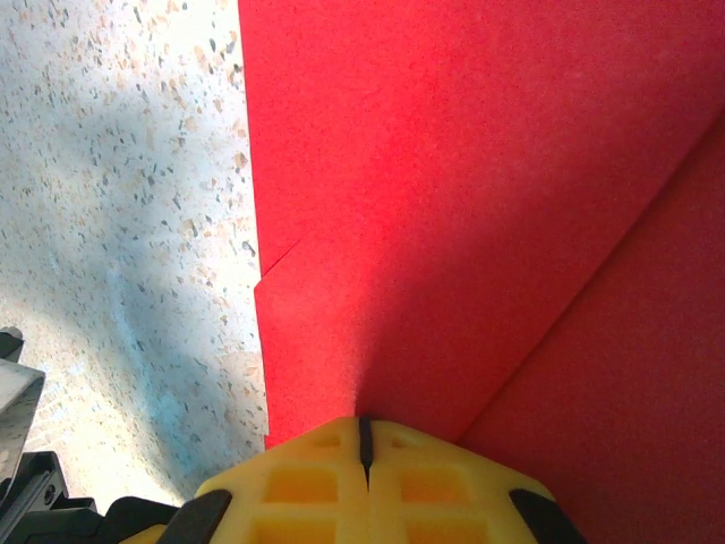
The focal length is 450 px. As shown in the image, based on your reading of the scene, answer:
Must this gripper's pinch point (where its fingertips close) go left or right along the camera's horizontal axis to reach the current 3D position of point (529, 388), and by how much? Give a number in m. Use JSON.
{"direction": "right", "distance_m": 0.024}

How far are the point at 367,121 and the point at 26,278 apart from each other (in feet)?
0.773

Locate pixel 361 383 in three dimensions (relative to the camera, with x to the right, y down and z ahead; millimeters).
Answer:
(0, 22, 89)

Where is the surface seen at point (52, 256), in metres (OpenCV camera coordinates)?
(-0.135, -0.009, 0.190)

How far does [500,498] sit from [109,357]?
17.5 centimetres

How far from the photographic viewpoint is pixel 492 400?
72mm

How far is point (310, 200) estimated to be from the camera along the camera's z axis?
0.083m

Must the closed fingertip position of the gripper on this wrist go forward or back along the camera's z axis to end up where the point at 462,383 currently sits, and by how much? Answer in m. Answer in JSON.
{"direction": "back", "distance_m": 0.019}

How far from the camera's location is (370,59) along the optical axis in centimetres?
6.7

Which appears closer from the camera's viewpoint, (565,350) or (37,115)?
(565,350)

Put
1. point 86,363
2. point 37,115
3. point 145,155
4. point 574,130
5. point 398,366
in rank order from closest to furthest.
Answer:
1. point 574,130
2. point 398,366
3. point 145,155
4. point 37,115
5. point 86,363

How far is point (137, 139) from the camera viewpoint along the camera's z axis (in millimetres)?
117

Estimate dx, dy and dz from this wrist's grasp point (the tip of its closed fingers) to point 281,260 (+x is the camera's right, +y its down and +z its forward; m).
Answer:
(-0.019, -0.038, 0.001)

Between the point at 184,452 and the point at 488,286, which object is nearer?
the point at 488,286

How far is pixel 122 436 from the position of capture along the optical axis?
0.204m

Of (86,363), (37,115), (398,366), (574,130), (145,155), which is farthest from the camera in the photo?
(86,363)

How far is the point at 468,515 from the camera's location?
5.7 cm

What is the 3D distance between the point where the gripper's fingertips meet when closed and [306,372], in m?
0.021

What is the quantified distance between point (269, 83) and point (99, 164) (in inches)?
3.33

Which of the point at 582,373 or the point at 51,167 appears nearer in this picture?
the point at 582,373

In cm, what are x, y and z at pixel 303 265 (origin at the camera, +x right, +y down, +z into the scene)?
(-1.2, -0.2, 9.0)

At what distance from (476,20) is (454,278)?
0.116 ft

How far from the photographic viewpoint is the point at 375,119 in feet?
0.228

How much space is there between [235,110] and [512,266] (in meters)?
0.063

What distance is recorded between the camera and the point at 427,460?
0.071m

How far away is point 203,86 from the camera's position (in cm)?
9.4
